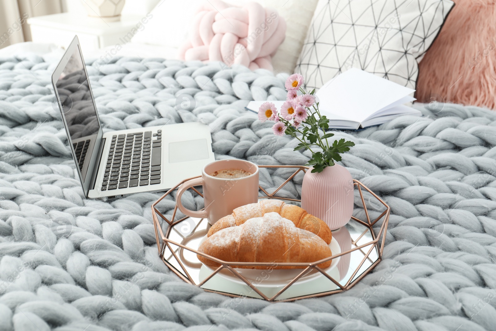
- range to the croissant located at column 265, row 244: 62.0 centimetres
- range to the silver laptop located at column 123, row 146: 96.7 centimetres
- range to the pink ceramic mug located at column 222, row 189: 72.5 centimetres
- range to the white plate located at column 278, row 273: 63.5 centimetres
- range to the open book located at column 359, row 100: 102.0 centimetres
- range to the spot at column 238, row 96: 110.6 centimetres
